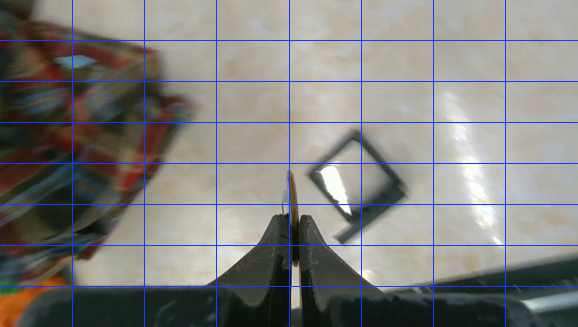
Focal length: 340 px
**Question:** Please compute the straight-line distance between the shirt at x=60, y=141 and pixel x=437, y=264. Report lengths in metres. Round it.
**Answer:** 0.42

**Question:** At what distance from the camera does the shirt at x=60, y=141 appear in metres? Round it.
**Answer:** 0.37

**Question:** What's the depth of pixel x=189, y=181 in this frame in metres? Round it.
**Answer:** 0.39

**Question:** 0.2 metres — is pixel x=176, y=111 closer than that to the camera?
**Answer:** No.

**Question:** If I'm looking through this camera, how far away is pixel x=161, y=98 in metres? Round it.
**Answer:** 0.37

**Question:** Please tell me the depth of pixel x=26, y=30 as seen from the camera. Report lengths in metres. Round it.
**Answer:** 0.38

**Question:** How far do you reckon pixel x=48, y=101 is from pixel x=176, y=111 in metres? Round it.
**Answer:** 0.14

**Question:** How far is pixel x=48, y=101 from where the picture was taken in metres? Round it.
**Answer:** 0.36

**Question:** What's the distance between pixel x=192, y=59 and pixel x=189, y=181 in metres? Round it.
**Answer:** 0.14

